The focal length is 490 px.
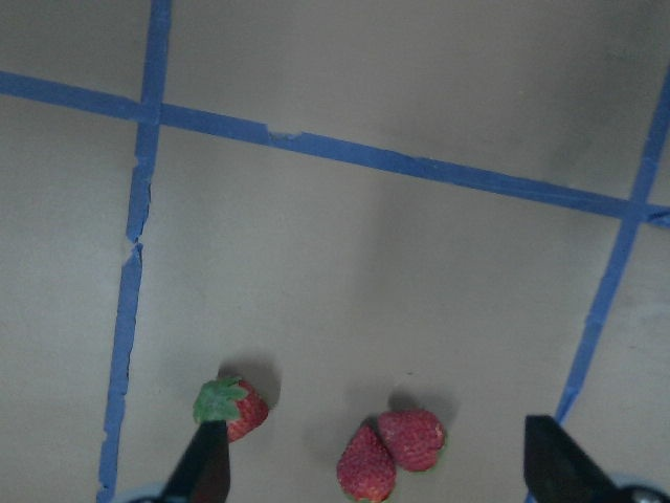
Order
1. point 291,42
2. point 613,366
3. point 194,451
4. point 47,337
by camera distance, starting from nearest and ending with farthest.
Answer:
point 194,451 → point 291,42 → point 47,337 → point 613,366

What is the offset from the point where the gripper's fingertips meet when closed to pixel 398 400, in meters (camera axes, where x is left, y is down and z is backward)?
(-0.022, 0.024, -0.109)

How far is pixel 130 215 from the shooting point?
23.5 centimetres

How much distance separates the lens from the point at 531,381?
27.0 centimetres

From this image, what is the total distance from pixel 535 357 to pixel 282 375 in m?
0.139

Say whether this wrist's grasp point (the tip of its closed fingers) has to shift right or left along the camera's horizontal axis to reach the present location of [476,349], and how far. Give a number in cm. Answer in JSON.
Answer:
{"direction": "right", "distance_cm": 6.4}

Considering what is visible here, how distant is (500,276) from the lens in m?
0.254

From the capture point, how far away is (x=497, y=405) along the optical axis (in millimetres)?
273

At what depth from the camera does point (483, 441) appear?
0.278 metres

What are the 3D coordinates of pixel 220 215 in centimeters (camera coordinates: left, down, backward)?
(5.7, -1.8, -23.8)

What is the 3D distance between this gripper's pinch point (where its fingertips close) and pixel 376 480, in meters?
0.106

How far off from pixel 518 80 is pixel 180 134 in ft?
0.531

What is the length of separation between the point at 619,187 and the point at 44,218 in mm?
285

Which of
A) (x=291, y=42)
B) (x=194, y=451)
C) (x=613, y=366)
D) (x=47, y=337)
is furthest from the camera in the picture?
(x=613, y=366)

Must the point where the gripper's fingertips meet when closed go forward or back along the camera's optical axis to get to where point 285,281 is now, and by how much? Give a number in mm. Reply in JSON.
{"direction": "forward", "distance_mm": 88}

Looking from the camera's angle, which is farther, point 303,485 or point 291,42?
point 303,485

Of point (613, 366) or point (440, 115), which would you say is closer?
point (440, 115)

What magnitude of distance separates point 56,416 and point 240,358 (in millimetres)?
104

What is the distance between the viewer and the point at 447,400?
27.1 cm

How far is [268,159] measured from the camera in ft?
0.765

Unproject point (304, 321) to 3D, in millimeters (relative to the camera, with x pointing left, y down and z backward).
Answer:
(17, 36, -254)

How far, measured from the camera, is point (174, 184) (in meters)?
0.233

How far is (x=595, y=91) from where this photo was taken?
233 mm

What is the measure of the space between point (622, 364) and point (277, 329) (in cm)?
19.2

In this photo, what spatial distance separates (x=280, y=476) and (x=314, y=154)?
0.181m

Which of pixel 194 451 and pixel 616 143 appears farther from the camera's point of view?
pixel 616 143

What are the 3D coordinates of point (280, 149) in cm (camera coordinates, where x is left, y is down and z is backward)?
(2.7, -5.0, -23.2)
